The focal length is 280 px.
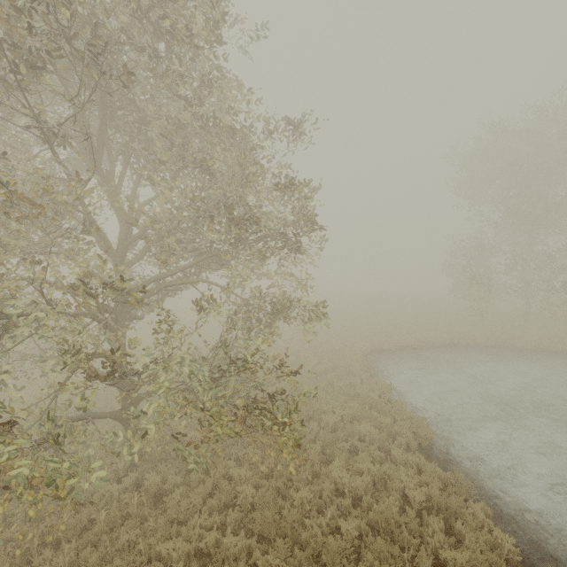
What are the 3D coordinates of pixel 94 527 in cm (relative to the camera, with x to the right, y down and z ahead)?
(-447, 577, 670)

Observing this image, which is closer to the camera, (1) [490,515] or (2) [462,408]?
(1) [490,515]

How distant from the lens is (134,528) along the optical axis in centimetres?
657

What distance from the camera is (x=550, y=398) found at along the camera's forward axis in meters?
13.0

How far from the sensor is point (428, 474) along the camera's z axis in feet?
26.5

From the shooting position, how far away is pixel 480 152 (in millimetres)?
24812

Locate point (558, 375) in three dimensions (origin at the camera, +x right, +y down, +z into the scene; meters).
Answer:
(14.77, 4.92, 15.22)

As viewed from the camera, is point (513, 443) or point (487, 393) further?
point (487, 393)

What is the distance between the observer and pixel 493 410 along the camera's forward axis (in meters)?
12.2

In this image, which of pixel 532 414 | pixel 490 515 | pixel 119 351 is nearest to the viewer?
pixel 119 351

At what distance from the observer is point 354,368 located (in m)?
14.9

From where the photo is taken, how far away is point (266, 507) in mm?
7246

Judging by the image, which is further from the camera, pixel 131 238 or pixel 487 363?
pixel 487 363

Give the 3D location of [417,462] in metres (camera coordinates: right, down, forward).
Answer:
(4.13, 5.50, 8.73)

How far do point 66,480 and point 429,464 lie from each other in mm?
8943

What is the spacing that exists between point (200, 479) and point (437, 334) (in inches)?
765

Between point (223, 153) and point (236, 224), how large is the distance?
2.18 metres

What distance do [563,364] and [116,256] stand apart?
76.2 feet

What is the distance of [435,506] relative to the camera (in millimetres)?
7141

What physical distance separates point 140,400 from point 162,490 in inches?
101

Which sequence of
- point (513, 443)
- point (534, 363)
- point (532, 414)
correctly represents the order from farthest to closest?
point (534, 363), point (532, 414), point (513, 443)
